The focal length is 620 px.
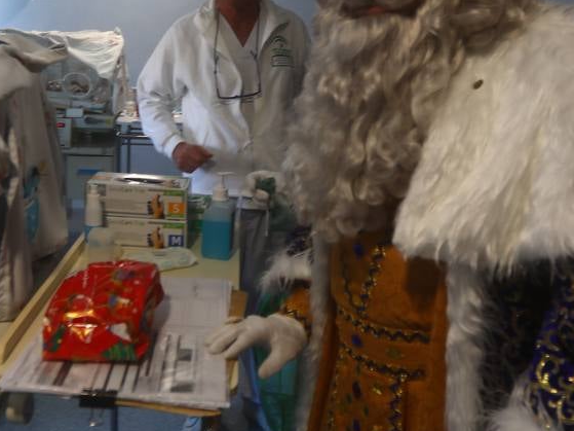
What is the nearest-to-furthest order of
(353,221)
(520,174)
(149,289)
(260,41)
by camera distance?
(520,174) < (353,221) < (149,289) < (260,41)

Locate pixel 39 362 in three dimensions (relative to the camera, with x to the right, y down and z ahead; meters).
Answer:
(-0.42, 0.24, 1.04)

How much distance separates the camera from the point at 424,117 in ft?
2.87

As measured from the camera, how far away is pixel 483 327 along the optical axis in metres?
0.87

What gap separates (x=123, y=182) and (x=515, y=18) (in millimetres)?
1079

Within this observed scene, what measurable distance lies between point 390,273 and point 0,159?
66cm

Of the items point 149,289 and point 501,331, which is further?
point 149,289

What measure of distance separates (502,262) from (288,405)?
114 cm

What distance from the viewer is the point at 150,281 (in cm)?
116

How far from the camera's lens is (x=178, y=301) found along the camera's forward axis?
131cm

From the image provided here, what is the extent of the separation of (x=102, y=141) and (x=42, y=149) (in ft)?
7.72

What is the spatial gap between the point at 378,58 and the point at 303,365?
23.5 inches

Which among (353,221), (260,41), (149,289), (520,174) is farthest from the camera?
(260,41)

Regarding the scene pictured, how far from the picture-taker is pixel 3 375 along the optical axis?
1.00m

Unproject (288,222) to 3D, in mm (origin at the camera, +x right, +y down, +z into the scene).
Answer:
(-3, 13, 1813)

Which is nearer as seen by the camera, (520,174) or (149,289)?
(520,174)

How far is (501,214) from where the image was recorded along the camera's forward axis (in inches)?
30.7

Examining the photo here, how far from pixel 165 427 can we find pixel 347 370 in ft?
5.32

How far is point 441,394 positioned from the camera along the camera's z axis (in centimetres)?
91

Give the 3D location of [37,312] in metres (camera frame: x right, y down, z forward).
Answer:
(-0.50, 0.19, 1.22)

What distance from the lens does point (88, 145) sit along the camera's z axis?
142 inches

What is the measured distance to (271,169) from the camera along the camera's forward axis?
2142mm
